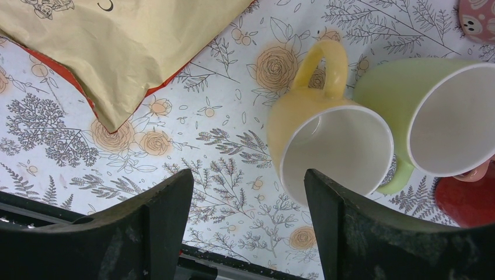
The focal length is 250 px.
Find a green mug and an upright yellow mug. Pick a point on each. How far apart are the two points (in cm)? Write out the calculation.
Green mug: pixel (443, 114), depth ≈ 21.9 cm
Upright yellow mug: pixel (330, 146), depth ≈ 24.1 cm
Gap across the image ≈ 9.8 cm
Depth gap = 24.1 - 21.9 = 2.2 cm
Straight-line distance = √(gap across the image² + depth gap²) = √(9.8² + 2.2²) = 10.0 cm
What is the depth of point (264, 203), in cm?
30.0
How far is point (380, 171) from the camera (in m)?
0.179
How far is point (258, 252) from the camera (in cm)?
32.9
